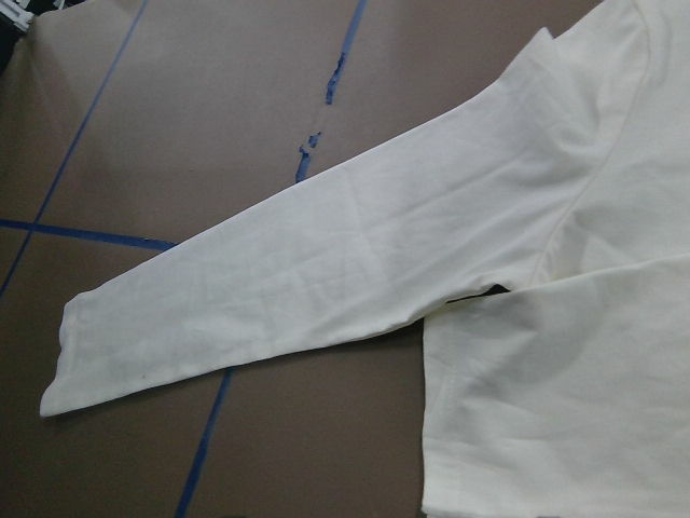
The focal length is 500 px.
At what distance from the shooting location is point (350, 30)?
1.458ft

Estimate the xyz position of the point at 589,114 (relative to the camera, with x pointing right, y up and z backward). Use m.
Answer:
(0.146, 0.085, -0.299)

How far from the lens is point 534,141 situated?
0.310 meters

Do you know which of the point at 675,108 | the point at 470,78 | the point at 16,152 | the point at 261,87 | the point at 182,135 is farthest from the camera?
the point at 16,152

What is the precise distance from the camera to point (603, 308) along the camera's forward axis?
254mm

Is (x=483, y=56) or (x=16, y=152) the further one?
(x=16, y=152)

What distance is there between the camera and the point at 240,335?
1.223 feet

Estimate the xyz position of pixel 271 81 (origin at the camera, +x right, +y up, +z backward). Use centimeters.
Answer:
(-7.2, 16.8, -47.6)

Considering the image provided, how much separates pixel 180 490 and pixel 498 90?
0.352 metres

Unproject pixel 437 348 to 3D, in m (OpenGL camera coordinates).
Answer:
(0.053, -0.053, -0.291)

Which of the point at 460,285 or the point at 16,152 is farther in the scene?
the point at 16,152

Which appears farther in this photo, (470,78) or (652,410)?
(470,78)

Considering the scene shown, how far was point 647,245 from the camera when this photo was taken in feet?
0.835

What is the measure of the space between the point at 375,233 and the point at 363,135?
0.089 m

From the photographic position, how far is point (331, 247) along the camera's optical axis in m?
0.360

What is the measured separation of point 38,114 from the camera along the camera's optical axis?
744 millimetres

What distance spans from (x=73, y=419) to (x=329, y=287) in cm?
27.1

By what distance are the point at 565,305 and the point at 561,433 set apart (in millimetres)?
65

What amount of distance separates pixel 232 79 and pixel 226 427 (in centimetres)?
34.5

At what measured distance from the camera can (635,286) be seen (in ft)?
0.820

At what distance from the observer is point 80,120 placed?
0.660 meters

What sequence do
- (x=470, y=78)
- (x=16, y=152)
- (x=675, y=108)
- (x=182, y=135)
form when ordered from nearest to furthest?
(x=675, y=108) < (x=470, y=78) < (x=182, y=135) < (x=16, y=152)

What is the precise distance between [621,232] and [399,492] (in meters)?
0.184
